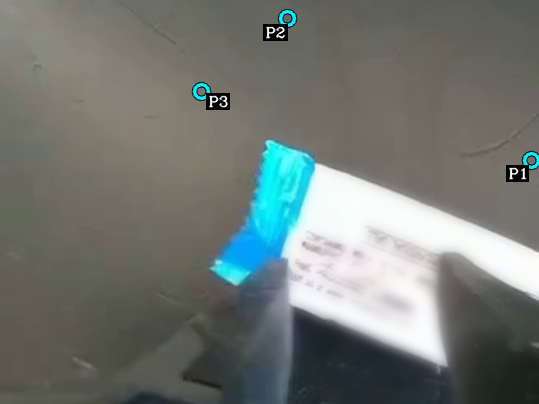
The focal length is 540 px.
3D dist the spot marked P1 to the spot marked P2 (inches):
2.5
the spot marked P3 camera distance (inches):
5.0
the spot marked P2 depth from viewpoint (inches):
4.9
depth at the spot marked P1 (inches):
4.5
